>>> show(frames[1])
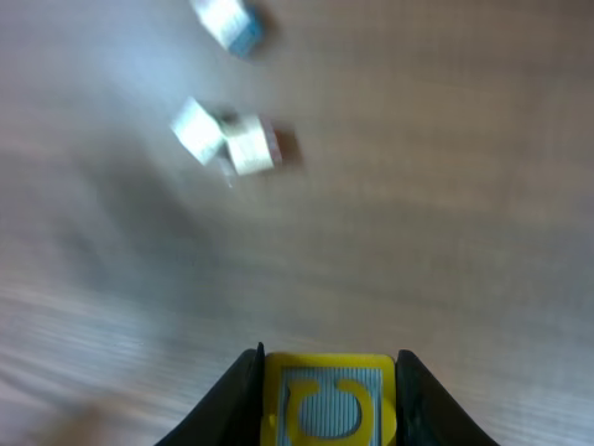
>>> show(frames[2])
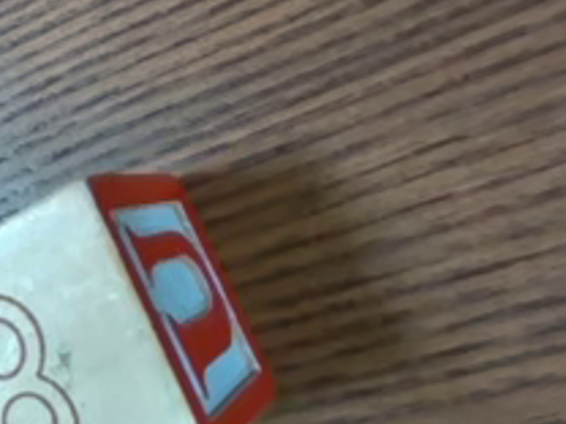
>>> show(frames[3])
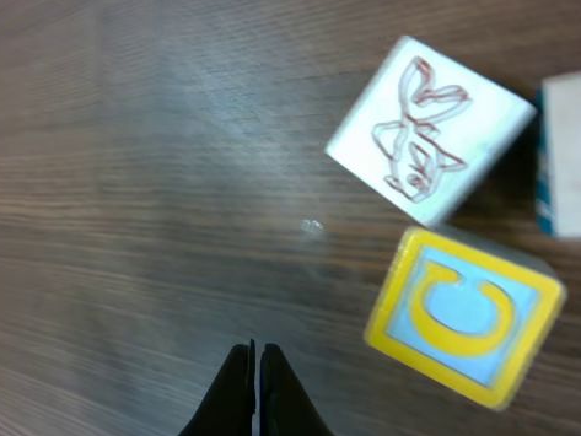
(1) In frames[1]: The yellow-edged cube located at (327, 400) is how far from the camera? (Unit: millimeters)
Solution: 89mm
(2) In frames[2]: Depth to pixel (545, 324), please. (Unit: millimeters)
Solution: 103mm
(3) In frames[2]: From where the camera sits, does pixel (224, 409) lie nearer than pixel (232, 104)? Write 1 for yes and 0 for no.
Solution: 1
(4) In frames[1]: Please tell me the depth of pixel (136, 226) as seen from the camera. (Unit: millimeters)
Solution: 380mm
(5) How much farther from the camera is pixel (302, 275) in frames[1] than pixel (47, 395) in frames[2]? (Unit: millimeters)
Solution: 262mm
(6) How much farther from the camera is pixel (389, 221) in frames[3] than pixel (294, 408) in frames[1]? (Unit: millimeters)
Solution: 30mm
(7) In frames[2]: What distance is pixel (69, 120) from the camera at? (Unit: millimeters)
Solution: 114mm
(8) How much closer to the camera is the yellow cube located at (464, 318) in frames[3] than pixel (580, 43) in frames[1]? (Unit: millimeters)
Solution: 178mm
